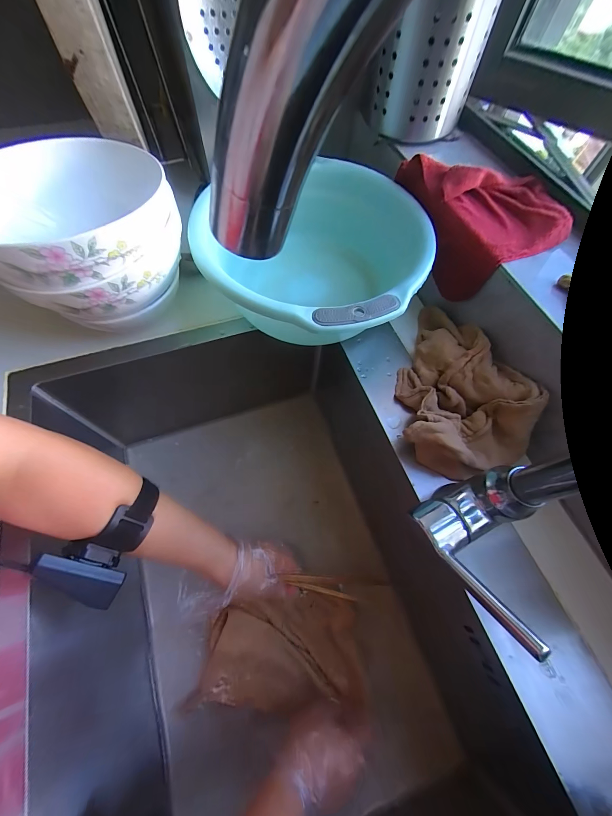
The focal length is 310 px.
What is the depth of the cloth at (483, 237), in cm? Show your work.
Opposite edges: (437, 288), (567, 210)
True span ≈ 17.5 cm
Span in the image = √((567 − 437)² + (288 − 210)²) = 152 px
Depth = focal length × true span / span in the image = 310 × 17.5 / 152 = 35.7 cm
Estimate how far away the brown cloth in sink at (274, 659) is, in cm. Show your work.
Opposite edges: (182, 705), (364, 682)
True span ≈ 23.6 cm
Span in the image = √((364 − 182)² + (705 − 682)²) = 183 px
Depth = focal length × true span / span in the image = 310 × 23.6 / 183 = 40.0 cm
